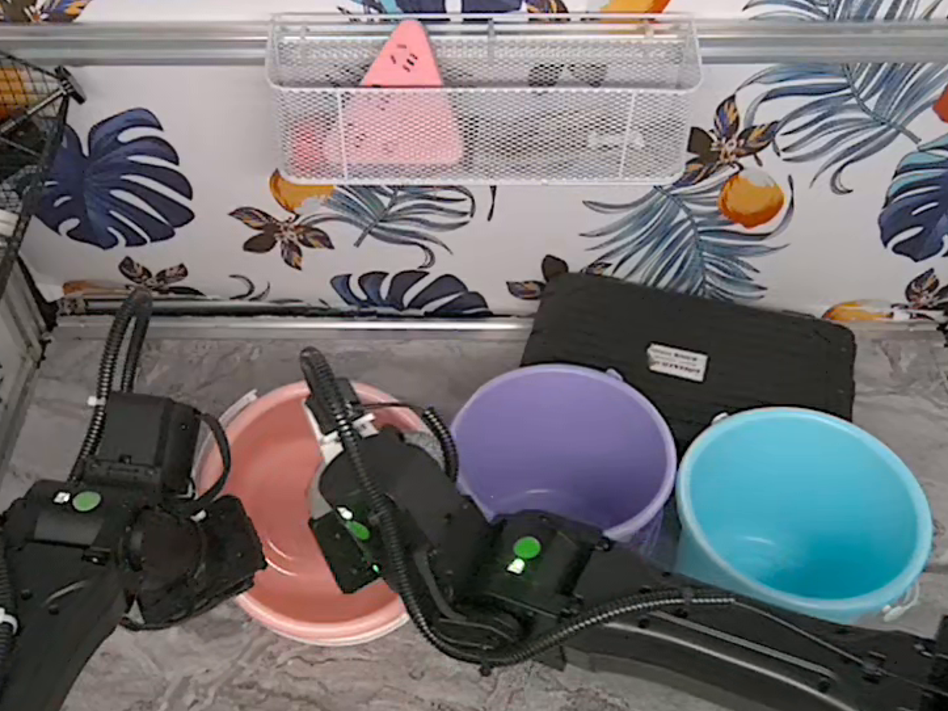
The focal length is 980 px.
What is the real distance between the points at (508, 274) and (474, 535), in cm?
68.1
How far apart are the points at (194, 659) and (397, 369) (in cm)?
43.3
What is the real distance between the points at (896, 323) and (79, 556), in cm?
110.4
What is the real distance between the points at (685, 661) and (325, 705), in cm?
50.7
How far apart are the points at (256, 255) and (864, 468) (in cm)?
74.2
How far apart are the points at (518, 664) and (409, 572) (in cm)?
8.3
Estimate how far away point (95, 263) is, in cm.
124.8
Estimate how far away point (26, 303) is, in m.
1.22
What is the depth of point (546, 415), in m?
0.93
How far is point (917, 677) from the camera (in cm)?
47.0
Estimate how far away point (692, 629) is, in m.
0.51
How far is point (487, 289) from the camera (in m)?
1.25
